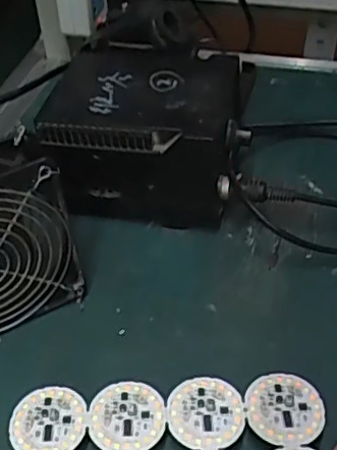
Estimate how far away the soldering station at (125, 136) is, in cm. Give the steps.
Opposite edges: (35, 119), (239, 119)
Actual span ≈ 16.2 cm
Apparent span = 239 − 35 = 204 px
Focal length ≈ 610 px
Distance = focal length × actual span ÷ apparent span = 610 × 16.2 ÷ 204 = 48.4 cm
